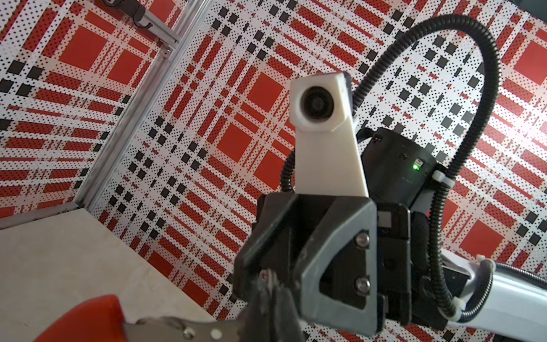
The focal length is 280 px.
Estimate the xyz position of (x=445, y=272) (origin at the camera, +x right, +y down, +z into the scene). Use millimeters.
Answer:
(157, 85, 269)

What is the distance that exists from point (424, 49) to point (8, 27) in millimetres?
768

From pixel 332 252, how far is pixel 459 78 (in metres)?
0.677

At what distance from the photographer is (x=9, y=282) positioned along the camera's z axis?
45.9 cm

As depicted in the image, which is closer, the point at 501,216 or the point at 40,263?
the point at 40,263

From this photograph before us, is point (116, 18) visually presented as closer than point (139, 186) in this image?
Yes

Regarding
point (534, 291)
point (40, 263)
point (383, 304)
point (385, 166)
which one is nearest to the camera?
point (383, 304)

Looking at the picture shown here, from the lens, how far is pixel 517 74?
612 millimetres

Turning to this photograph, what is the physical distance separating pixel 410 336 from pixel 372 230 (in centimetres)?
68.0

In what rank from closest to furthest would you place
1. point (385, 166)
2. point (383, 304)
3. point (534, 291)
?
point (383, 304) → point (385, 166) → point (534, 291)

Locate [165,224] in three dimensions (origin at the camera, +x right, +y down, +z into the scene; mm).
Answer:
(-281, 129, 751)

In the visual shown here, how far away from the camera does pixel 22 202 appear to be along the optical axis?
59.6 cm

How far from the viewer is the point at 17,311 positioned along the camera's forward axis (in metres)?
0.432

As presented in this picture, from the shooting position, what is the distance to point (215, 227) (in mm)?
734

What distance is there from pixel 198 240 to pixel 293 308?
2.287 ft

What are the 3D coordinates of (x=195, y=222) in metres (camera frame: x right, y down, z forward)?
(-0.198, 0.120, 0.739)

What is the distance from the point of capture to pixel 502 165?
24.94 inches

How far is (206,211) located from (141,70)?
0.361 meters

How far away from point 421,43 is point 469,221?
391mm

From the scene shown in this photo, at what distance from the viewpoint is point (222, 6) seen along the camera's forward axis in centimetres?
68.4

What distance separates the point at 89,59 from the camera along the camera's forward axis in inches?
20.76

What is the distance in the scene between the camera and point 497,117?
62.5 cm

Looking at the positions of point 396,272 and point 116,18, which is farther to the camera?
point 116,18
